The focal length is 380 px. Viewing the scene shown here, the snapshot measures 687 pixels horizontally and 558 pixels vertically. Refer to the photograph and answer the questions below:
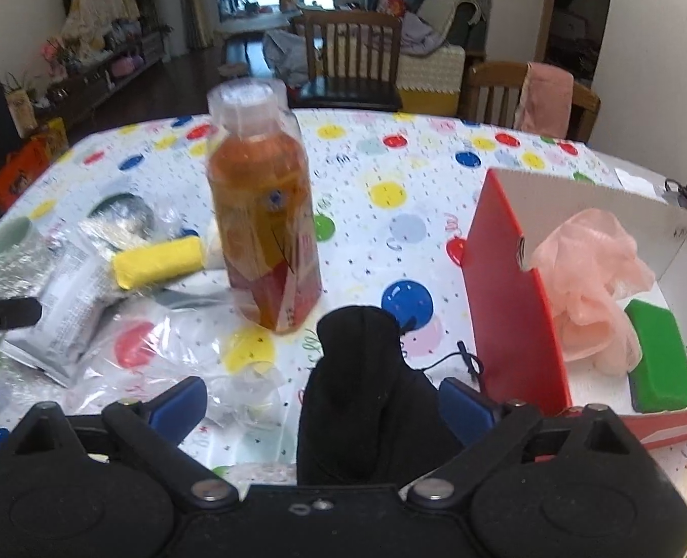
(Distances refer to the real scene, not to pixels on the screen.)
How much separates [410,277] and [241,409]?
0.184 metres

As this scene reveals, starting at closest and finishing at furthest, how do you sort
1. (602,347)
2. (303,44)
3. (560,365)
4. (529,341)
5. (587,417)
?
(587,417)
(560,365)
(529,341)
(602,347)
(303,44)

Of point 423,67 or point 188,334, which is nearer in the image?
point 188,334

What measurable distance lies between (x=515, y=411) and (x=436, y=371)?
18.4 centimetres

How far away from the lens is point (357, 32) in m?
1.457

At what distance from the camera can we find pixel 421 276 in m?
0.334

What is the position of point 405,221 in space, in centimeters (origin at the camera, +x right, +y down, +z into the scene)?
(6.4, -6.0, 38.5)

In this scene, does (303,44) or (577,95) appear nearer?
(577,95)

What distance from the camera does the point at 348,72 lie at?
5.270ft

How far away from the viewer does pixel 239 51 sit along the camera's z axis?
290.4 cm

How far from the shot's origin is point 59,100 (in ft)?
6.299

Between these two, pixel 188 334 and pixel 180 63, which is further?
pixel 180 63

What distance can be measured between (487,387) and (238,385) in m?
0.171

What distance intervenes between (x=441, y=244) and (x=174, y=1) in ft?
15.272

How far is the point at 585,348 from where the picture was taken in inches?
9.31

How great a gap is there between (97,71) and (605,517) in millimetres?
3579

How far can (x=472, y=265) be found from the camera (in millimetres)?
311

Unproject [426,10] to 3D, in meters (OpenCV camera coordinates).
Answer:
(0.514, -1.613, 1.812)

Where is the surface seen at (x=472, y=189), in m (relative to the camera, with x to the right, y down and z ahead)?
(0.156, -0.109, 0.431)

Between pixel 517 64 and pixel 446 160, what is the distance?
0.659m

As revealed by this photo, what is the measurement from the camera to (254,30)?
2.524m

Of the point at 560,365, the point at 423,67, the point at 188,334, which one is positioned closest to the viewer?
the point at 560,365

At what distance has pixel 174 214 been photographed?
1.275 feet
